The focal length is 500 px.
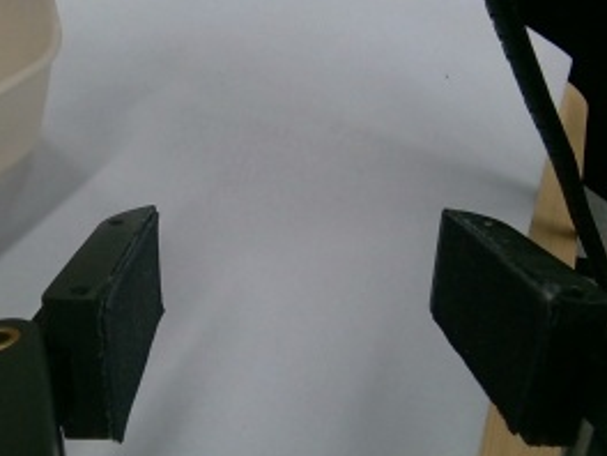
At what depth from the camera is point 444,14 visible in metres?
0.391

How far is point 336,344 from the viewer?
19.6cm

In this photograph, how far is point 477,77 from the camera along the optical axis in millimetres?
359

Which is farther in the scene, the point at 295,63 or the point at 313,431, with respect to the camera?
the point at 295,63

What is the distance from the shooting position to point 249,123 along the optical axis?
0.243 metres

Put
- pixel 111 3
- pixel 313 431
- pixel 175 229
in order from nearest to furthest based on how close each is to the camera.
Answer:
pixel 313 431 → pixel 175 229 → pixel 111 3

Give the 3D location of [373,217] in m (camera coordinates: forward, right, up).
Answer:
(0.243, 0.033, 0.005)

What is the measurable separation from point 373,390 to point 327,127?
0.136m

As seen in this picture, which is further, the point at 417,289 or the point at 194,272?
the point at 417,289

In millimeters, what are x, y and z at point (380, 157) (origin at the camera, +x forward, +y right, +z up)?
(269, 40, 37)

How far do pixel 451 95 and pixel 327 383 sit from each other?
0.725 feet

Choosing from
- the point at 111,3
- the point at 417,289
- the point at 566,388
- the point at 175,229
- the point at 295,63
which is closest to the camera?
the point at 566,388

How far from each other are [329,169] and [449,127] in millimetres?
101

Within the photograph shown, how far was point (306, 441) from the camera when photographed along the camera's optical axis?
17.0 cm

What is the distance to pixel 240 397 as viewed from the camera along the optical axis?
16.8 centimetres

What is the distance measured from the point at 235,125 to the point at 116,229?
156mm

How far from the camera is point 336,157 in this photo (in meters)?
0.255

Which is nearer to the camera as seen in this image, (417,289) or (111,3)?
(417,289)

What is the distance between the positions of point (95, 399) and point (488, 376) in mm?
65

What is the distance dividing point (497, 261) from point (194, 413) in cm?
11.3

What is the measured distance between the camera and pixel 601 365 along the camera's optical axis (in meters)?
0.075

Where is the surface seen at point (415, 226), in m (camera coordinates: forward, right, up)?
(0.251, 0.054, 0.000)

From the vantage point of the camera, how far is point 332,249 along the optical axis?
221mm
